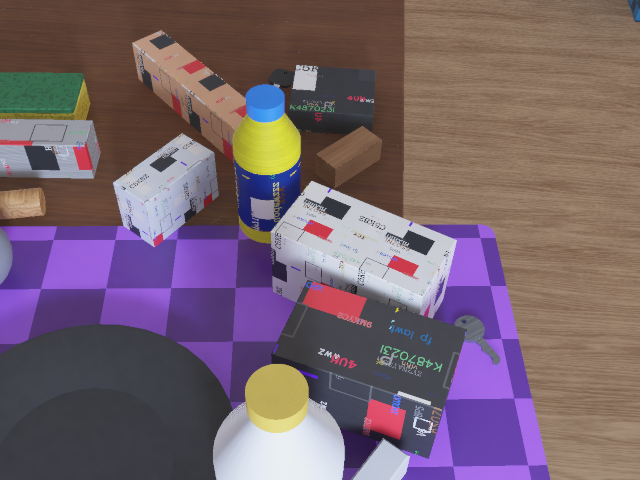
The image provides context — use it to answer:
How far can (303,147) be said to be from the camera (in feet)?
2.566

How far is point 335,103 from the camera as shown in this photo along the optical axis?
0.784m

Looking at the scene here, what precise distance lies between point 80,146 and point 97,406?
25.0 cm

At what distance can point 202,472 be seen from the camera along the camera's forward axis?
545 millimetres

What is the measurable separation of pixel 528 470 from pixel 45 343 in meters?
0.369

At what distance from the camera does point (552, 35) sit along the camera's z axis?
232.7 cm

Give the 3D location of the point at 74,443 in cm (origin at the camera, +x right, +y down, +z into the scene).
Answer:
(-17.5, 14.5, 56.5)

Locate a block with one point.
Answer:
[348, 156]

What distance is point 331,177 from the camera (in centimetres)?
73.9

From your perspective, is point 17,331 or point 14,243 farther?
point 14,243

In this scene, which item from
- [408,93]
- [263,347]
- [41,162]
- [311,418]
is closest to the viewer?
[311,418]

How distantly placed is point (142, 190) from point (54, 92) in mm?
185

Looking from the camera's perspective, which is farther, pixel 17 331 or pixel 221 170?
pixel 221 170

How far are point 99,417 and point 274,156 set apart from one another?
0.775ft

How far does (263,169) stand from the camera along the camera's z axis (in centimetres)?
63.0

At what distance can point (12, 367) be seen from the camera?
1.939 feet

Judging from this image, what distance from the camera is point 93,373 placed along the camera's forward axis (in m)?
0.599

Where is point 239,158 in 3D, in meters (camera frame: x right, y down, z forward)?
(-0.064, -0.065, 0.634)

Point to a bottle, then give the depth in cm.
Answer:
[265,162], 62.4 cm
